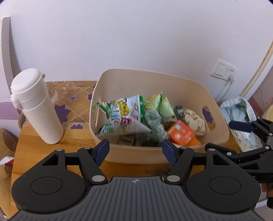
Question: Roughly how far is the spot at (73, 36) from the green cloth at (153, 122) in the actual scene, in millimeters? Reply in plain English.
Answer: Estimated: 342 millimeters.

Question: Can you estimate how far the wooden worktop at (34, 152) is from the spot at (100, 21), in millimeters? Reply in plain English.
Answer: My estimate is 388 millimeters.

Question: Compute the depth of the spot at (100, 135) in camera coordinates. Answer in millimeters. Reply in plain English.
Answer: Looks like 238 millimeters.

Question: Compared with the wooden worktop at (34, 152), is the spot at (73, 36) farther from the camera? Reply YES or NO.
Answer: YES

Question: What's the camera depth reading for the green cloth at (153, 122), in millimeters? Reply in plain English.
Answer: Depth: 271 millimeters.

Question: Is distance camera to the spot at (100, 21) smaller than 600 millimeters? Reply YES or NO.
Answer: YES

